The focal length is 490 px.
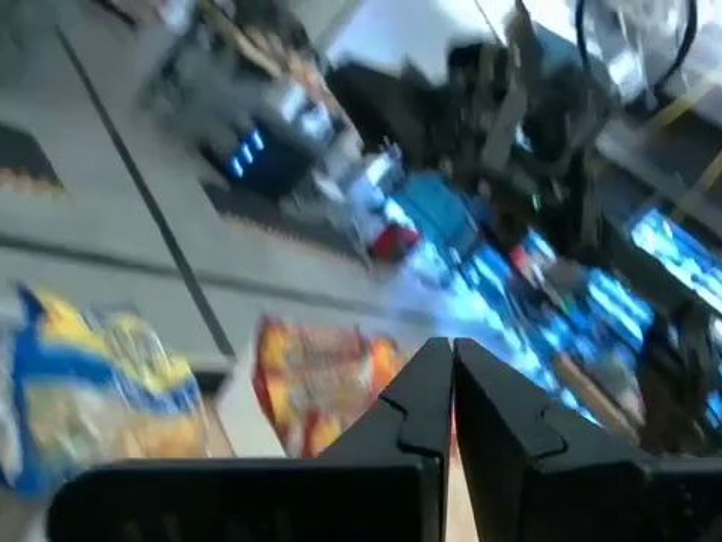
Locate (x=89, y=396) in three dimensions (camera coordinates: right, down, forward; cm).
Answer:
(-16.7, 7.8, 31.4)

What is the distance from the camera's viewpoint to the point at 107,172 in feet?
7.844

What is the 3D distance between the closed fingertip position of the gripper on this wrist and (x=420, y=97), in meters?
0.278

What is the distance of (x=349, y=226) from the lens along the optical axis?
408.9cm

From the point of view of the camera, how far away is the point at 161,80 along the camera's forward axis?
3061 mm

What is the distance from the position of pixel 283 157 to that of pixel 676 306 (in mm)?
3079

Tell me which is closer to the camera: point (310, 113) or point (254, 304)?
point (254, 304)

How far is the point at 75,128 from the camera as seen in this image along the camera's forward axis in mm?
2515

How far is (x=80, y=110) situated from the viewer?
2.692 m

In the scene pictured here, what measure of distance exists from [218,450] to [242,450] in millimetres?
22

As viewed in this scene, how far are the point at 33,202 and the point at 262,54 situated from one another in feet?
5.547

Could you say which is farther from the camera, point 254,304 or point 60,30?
point 60,30

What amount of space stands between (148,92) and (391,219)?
1.933m

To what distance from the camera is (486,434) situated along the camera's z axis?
0.244 ft

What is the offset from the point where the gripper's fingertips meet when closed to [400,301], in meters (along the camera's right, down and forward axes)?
(0.280, 0.207, 3.472)

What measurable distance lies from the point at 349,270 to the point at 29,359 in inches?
122.13

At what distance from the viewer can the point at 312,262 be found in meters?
3.109

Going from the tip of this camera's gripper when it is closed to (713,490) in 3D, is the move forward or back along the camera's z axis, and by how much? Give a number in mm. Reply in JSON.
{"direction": "back", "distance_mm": 75}

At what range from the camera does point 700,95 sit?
115.54 inches

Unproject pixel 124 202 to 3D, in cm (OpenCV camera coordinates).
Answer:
(-105.9, -30.8, 229.2)

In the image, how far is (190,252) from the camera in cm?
232.1

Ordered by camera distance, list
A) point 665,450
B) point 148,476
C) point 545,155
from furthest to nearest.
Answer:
1. point 665,450
2. point 545,155
3. point 148,476

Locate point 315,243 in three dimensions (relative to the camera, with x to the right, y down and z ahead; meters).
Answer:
(-0.306, -0.190, 3.399)

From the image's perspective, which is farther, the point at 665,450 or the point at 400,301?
the point at 400,301

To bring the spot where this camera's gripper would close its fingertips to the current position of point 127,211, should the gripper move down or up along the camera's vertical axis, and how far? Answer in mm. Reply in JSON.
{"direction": "up", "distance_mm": 282}

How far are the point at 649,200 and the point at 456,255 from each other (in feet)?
4.929

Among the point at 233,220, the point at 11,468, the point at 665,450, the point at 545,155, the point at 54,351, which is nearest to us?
the point at 11,468
